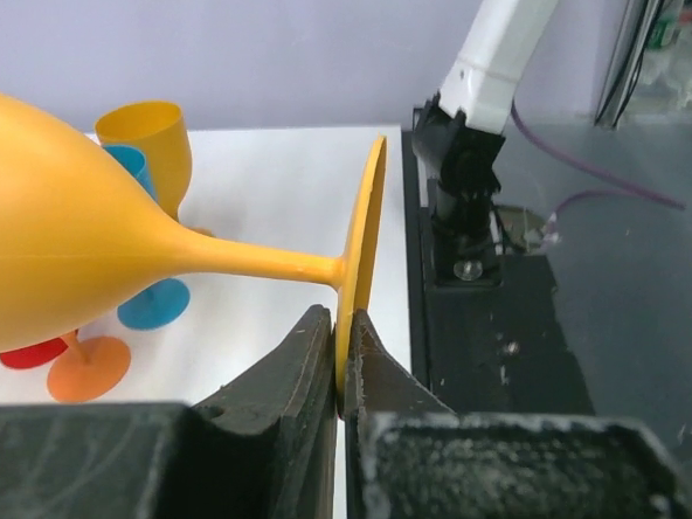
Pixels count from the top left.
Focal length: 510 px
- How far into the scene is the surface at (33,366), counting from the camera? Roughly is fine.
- 0.49 metres.
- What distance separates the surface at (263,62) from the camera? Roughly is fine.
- 0.79 metres.
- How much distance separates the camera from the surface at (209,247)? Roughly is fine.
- 0.14 metres.
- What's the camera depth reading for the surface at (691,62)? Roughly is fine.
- 0.77 metres.
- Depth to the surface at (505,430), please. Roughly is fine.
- 0.03 metres.
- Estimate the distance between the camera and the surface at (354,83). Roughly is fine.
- 0.80 metres.
